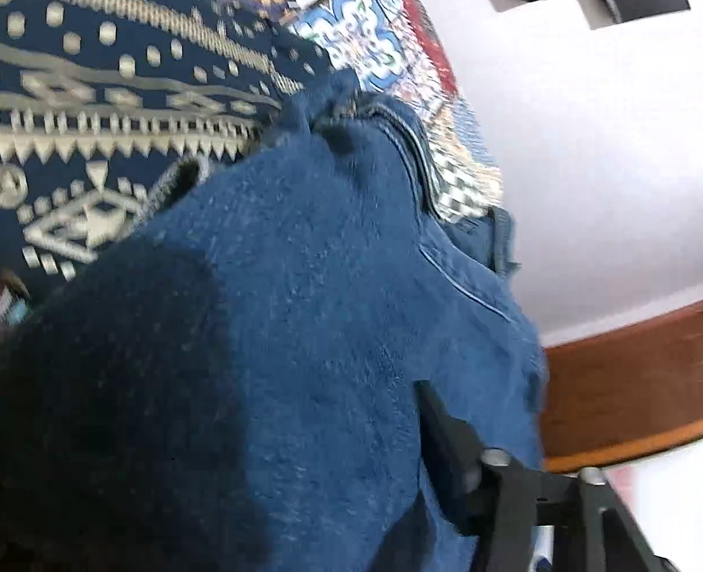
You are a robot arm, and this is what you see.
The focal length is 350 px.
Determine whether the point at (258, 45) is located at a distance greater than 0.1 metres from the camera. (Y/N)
Y
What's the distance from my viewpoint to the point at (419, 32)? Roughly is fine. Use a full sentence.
Measured from the camera, the point at (419, 32) is 0.39 metres away.
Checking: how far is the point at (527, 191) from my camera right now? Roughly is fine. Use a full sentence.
In this image, the depth of the point at (527, 191) is roughly 1.40 metres.
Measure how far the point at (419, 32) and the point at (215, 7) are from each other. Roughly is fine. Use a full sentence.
The point at (419, 32) and the point at (215, 7) are 0.34 metres apart.
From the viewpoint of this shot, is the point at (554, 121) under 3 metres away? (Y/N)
Y
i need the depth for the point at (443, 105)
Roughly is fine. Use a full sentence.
In this image, the depth of the point at (443, 105) is roughly 0.45 metres.
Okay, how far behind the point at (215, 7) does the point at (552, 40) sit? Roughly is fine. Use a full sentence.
Behind the point at (215, 7), at a greater camera distance, sits the point at (552, 40), by 0.71 metres.
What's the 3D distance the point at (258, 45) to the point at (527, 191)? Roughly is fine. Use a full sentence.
The segment joining the point at (258, 45) and the point at (527, 191) has a length of 1.50 metres.
